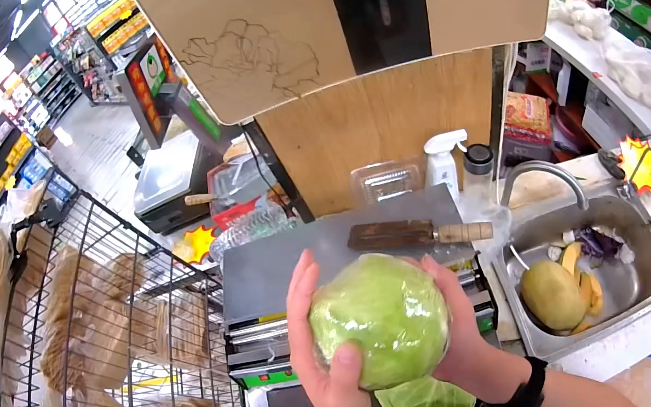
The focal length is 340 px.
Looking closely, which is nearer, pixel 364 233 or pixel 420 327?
pixel 420 327

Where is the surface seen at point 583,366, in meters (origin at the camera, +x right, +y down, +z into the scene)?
(0.552, 0.330, 0.495)

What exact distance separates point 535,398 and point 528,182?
0.717m

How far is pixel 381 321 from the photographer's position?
22.5 cm

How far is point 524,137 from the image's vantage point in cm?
135.5

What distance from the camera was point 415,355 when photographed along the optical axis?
8.83 inches

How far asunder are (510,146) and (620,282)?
886 mm

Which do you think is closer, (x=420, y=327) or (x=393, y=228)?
(x=420, y=327)

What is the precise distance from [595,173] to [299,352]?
3.309 ft

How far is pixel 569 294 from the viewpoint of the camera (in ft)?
2.040

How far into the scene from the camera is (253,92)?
15.72 inches

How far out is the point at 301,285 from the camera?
0.862 ft

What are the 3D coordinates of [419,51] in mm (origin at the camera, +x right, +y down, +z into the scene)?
(117, -201, 393)

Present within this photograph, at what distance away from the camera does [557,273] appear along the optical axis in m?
0.664

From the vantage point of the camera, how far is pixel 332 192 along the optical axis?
2.639 ft

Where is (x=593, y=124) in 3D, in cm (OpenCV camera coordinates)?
(127.3, -43.9, 121.6)

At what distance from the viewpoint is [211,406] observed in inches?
30.74

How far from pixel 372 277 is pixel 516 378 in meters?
0.185

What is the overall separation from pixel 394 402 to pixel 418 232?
307 mm

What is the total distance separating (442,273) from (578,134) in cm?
190.3
